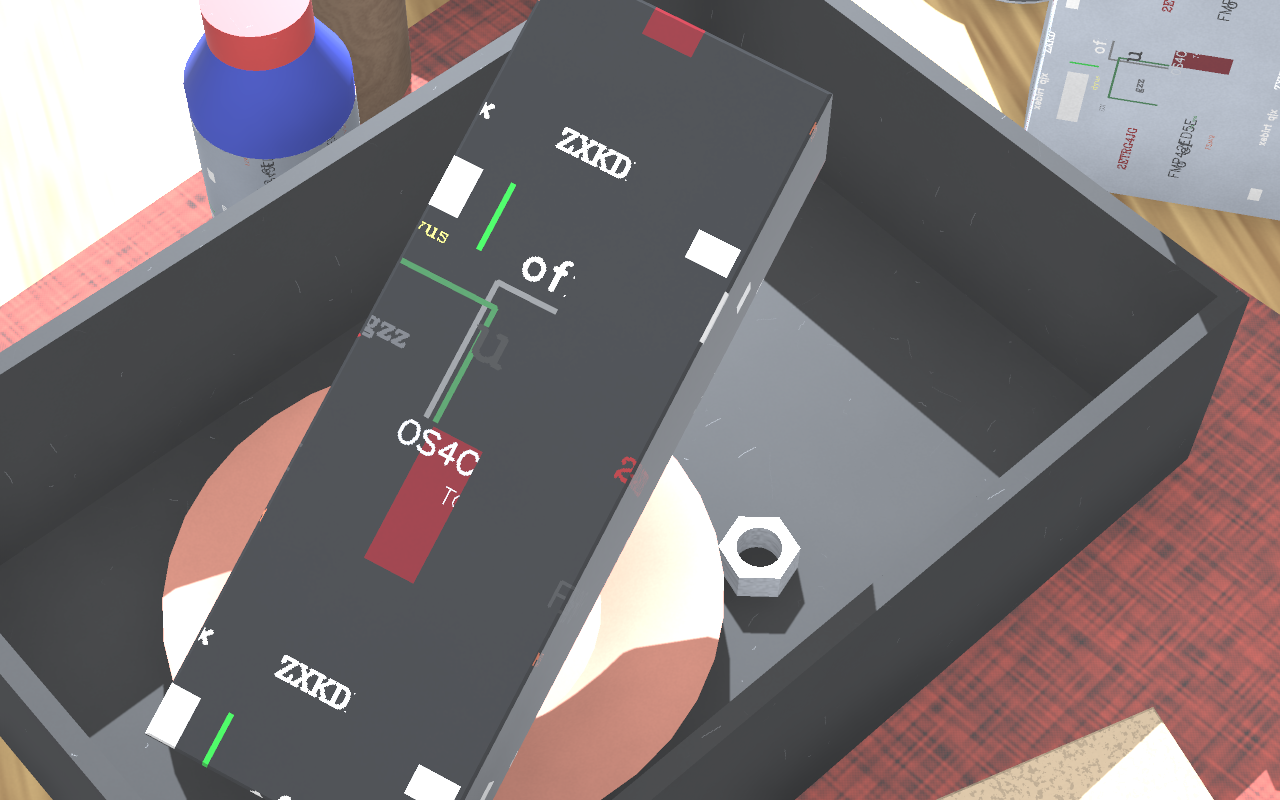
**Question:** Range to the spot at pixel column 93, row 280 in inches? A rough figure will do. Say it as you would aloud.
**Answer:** twenty-seven inches

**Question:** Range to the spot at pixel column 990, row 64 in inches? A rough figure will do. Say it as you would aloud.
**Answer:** twenty-nine inches

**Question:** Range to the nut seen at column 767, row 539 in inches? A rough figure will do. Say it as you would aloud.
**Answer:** twenty-four inches

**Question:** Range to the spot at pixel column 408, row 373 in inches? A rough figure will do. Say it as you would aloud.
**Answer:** twenty inches

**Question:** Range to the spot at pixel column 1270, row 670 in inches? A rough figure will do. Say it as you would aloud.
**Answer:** twenty-four inches

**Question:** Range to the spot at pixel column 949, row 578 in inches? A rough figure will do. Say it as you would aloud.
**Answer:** twenty-two inches

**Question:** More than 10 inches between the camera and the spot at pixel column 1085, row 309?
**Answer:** yes

